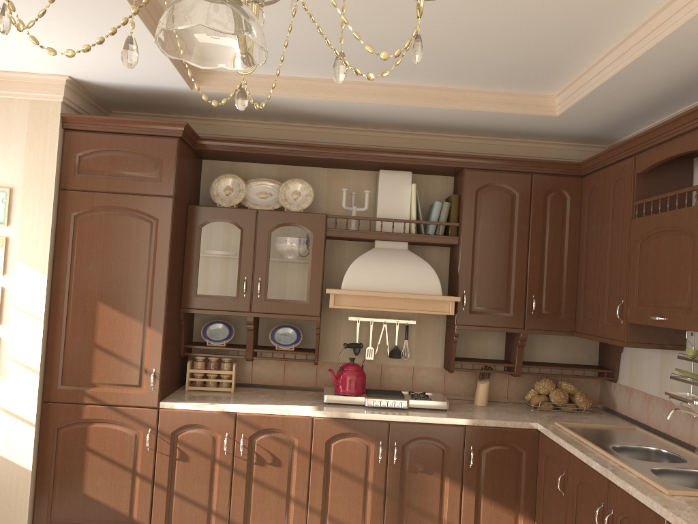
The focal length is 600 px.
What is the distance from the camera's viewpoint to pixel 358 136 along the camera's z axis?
3.84m

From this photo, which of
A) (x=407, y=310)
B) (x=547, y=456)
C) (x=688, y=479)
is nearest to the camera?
(x=688, y=479)

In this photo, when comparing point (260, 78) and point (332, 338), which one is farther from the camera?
point (332, 338)

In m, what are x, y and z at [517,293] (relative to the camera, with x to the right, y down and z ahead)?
(0.99, 0.18, 3.55)

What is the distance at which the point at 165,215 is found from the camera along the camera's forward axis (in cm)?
320

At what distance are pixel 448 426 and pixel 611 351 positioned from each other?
1.22 metres

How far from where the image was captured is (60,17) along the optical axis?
2.41m

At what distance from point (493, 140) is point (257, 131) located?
1.50m

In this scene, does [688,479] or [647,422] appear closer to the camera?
[688,479]

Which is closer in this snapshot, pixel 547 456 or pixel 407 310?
pixel 547 456

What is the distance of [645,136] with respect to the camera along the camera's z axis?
2.84 metres

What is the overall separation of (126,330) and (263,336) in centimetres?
89

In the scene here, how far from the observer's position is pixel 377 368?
380 centimetres

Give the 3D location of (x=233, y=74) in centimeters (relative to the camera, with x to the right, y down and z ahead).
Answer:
(-62, -100, 323)

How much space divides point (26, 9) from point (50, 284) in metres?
1.42

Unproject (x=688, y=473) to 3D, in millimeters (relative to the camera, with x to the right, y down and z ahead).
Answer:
(1403, 873, 2501)

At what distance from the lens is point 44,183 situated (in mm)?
3153

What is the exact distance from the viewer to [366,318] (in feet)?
12.4

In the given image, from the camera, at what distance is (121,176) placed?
10.5ft

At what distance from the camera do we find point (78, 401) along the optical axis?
10.3 feet

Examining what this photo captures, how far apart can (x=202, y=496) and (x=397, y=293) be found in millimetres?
1505

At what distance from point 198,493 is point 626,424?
2.35 meters

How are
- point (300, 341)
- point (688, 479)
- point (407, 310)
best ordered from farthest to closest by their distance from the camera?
point (300, 341) > point (407, 310) > point (688, 479)
